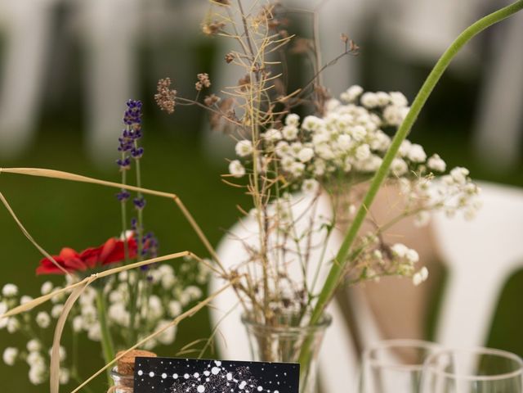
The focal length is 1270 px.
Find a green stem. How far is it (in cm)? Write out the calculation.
Pixel: (105, 332)
Opposite edges: (99, 288), (111, 385)
Apparent span = √((111 − 99)² + (385 − 288)²) = 98 px
True span ≈ 6.7 cm
Depth = focal length × true span / apparent span = 1270 × 6.7 / 98 = 86.8 cm
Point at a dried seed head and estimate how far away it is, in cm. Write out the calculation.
Pixel: (165, 96)
Opposite edges: (163, 79), (169, 114)
Apparent span = √((169 − 163)² + (114 − 79)²) = 36 px
True span ≈ 2.2 cm
Depth = focal length × true span / apparent span = 1270 × 2.2 / 36 = 77.6 cm
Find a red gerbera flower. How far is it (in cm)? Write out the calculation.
Pixel: (88, 257)
Opposite edges: (36, 269), (136, 246)
Apparent span = √((136 − 36)² + (269 − 246)²) = 103 px
True span ≈ 6.9 cm
Depth = focal length × true span / apparent span = 1270 × 6.9 / 103 = 85.1 cm
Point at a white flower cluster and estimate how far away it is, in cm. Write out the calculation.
Pixel: (349, 164)
Opposite edges: (241, 140), (476, 209)
Apparent span = √((476 − 241)² + (209 − 140)²) = 245 px
True span ≈ 17.3 cm
Depth = focal length × true span / apparent span = 1270 × 17.3 / 245 = 89.7 cm
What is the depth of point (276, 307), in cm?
88.2
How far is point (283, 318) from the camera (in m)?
0.884
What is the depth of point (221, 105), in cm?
85.7
